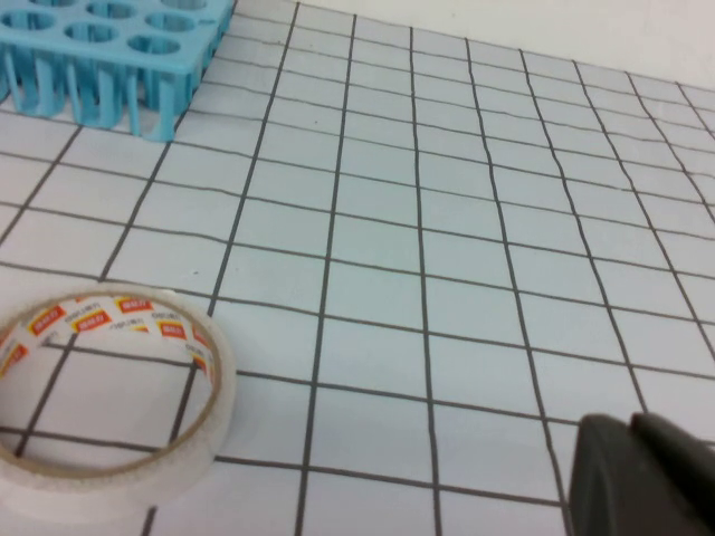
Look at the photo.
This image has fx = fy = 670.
the tape roll @ (134, 316) distance to camera = 0.281m
camera depth of the point at (509, 331) = 0.340m
estimated depth of the point at (189, 323) = 0.276m
greater camera distance (the point at (333, 123), the point at (227, 227)) = the point at (333, 123)
distance from camera to the point at (283, 334) = 0.308m
distance from camera to the point at (225, 146) = 0.411m
the point at (63, 499) observed depth = 0.220m
